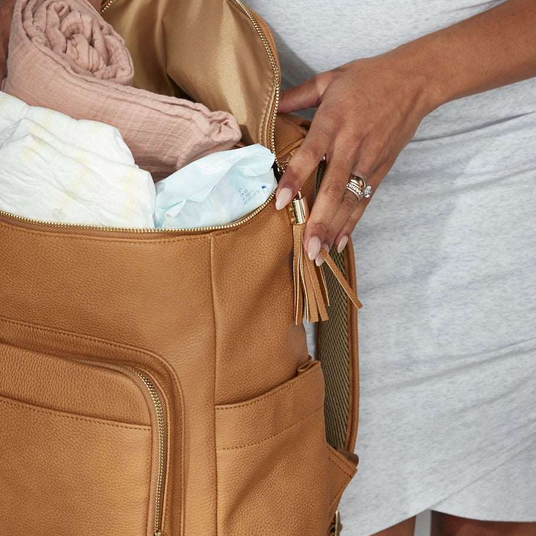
Q: From the camera, how far is the blue plastic diaper packaging, in metres? Round it.
A: roughly 1.2 m
